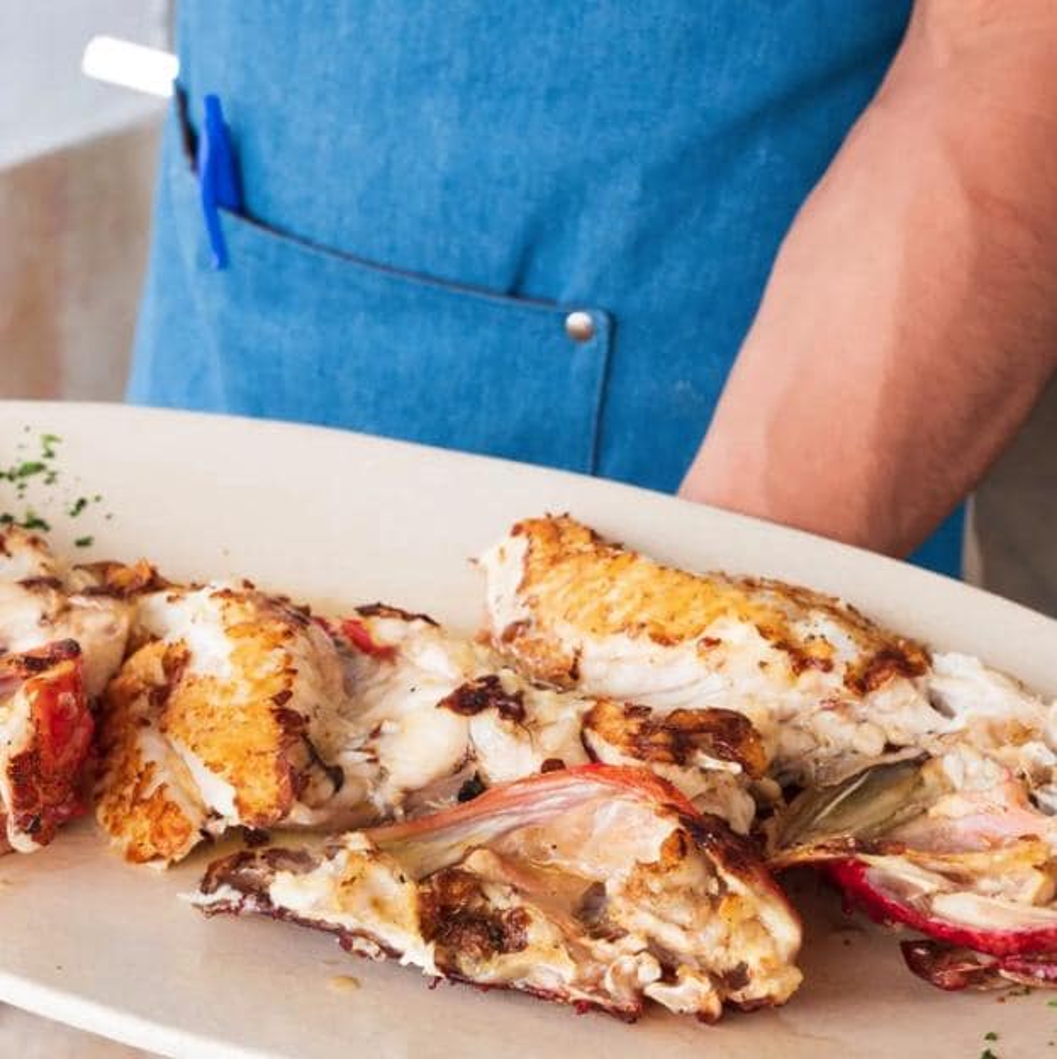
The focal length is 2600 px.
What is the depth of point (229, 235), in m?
1.006
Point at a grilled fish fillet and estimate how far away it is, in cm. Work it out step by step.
Position in the image: (547, 898)
Endpoints: (211, 868), (796, 924)
Span in the image = √((796 − 211)² + (924 − 868)²) = 588 px
Physical span ≈ 15.7 cm
Distance = focal length × physical span / span in the image = 2600 × 15.7 / 588 = 69.4 cm
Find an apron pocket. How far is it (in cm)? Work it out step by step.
Position in the image: (380, 343)
Endpoints: (156, 292), (598, 411)
Span in the image = √((598 − 156)² + (411 − 292)²) = 458 px
Physical span ≈ 17.5 cm
Distance = focal length × physical span / span in the image = 2600 × 17.5 / 458 = 99.3 cm
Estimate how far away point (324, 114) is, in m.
0.960
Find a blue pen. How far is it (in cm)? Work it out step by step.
Position in the image: (218, 177)
Endpoints: (214, 95), (221, 267)
Span in the image = √((221 − 214)² + (267 − 95)²) = 172 px
Physical span ≈ 6.6 cm
Distance = focal length × physical span / span in the image = 2600 × 6.6 / 172 = 99.8 cm
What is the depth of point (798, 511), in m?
0.862
